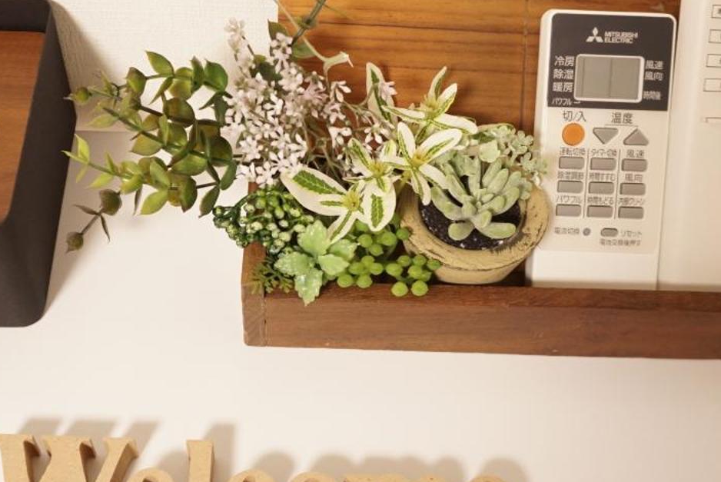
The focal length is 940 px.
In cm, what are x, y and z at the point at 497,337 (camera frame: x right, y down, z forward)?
(10, 7, 69)

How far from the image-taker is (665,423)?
27.3 inches

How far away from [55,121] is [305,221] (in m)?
0.24

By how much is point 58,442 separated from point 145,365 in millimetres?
93

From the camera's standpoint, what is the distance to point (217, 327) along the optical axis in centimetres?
71

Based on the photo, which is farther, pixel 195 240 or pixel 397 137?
pixel 195 240

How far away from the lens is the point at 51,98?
71 cm

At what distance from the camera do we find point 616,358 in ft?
2.35

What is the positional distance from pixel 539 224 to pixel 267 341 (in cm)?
21

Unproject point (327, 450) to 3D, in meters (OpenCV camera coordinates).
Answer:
(-0.02, 0.14, 0.66)

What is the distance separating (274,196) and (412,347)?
0.16m

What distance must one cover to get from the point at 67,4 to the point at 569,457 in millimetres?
501

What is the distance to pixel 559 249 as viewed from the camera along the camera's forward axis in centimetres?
67

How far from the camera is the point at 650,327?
2.20ft

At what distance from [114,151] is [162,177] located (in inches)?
8.5

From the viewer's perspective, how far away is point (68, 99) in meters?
0.75

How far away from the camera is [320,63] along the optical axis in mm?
692

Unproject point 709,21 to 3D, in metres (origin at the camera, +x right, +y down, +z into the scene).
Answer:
(0.23, -0.15, 0.64)

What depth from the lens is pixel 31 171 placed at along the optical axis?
0.66 meters
